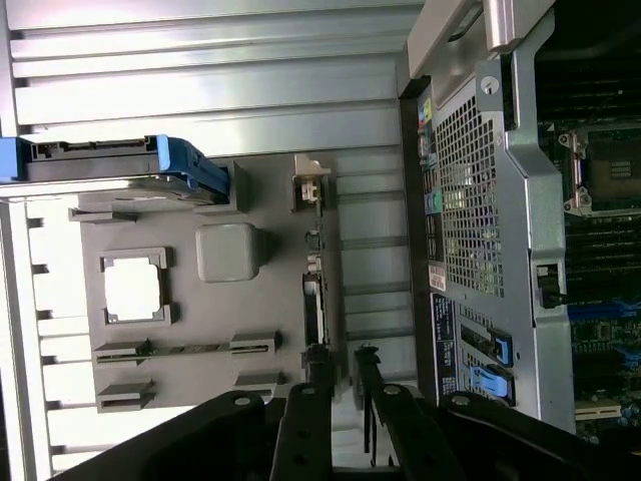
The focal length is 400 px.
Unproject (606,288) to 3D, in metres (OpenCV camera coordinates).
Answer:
(0.241, 0.036, 0.327)

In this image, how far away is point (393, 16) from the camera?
33.5 centimetres

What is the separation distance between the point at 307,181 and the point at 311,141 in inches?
3.63

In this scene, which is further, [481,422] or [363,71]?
[363,71]

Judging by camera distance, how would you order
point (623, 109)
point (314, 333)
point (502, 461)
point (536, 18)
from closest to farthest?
1. point (502, 461)
2. point (536, 18)
3. point (314, 333)
4. point (623, 109)

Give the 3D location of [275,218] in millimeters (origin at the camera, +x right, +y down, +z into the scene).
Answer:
(-37, -22, 335)

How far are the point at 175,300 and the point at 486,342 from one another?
242 millimetres

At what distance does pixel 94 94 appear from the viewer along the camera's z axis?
338mm

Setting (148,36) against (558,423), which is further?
(148,36)

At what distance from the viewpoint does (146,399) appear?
324mm

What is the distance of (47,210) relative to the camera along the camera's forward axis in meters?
0.34

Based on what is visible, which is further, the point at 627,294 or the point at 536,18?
the point at 627,294

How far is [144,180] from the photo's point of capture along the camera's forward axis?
0.614 feet

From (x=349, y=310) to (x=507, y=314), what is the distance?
16.2cm

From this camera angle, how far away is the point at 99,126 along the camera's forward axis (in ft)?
1.11

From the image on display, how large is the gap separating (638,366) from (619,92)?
0.753 feet

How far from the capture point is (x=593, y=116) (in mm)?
323

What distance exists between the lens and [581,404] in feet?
1.06

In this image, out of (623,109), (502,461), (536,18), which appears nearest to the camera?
(502,461)

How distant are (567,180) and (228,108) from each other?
29.1 cm

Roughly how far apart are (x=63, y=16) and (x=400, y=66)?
0.29 metres

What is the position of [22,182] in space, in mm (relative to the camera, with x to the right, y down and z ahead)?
(-130, -27, 171)

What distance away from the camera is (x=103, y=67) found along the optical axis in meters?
0.34
